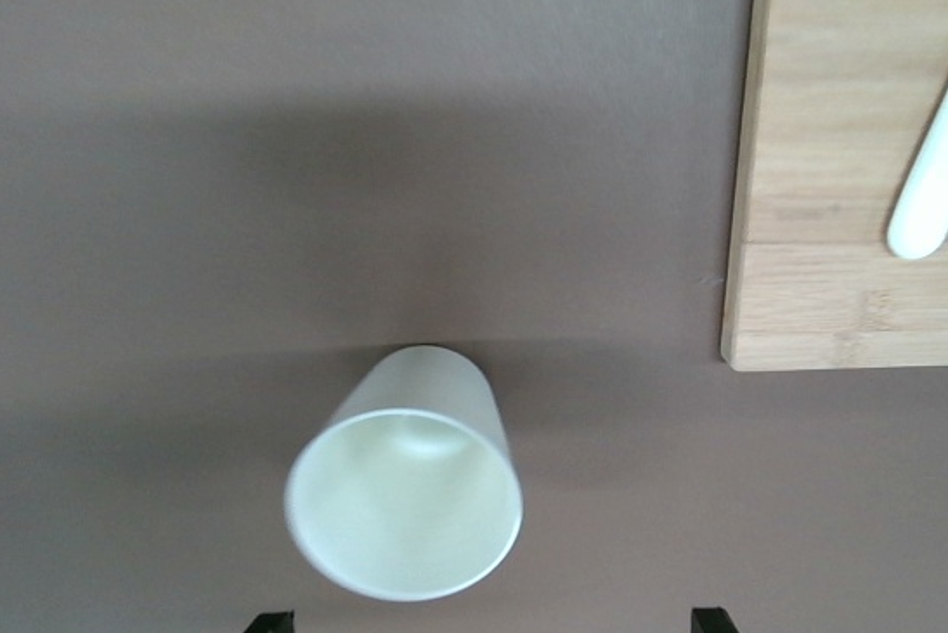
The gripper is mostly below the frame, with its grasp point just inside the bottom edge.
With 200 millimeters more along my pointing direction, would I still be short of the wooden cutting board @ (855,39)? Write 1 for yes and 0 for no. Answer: 0
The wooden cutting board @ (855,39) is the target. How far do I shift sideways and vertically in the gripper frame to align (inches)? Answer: right 4.8, then up 6.6
